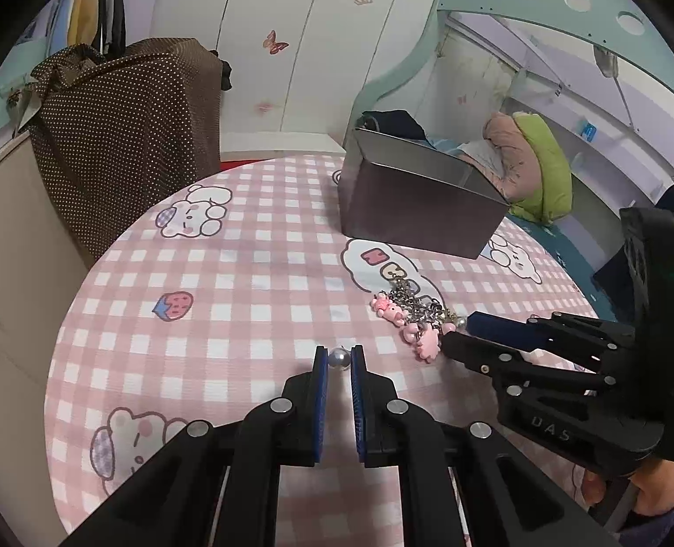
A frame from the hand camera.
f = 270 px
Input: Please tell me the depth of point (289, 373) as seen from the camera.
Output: 13.5 cm
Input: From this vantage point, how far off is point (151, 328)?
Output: 12.9 cm
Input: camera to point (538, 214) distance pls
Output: 117.0 cm
